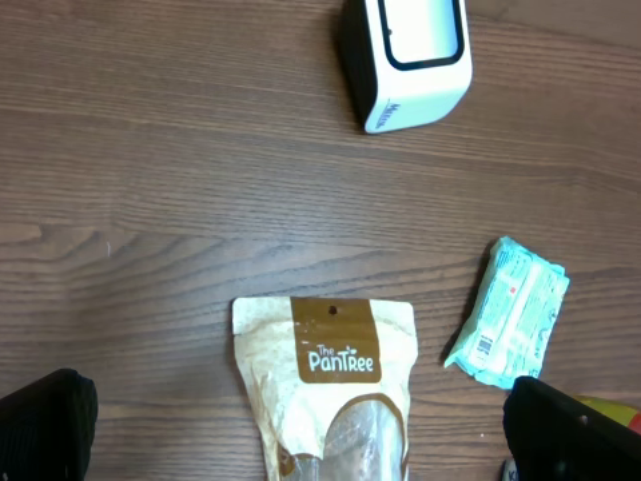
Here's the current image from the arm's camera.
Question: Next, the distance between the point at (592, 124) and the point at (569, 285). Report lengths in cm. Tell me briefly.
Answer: Just about 18 cm.

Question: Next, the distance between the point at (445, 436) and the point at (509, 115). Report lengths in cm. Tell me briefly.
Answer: Just about 31 cm.

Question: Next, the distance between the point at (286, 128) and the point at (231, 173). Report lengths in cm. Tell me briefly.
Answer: Just about 6 cm.

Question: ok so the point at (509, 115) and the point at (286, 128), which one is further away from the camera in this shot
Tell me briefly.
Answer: The point at (509, 115).

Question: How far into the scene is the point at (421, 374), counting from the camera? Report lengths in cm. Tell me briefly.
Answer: Roughly 37 cm from the viewpoint.

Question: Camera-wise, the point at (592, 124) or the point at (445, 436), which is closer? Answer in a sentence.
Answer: The point at (445, 436) is in front.

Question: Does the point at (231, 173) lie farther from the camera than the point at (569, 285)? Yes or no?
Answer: no

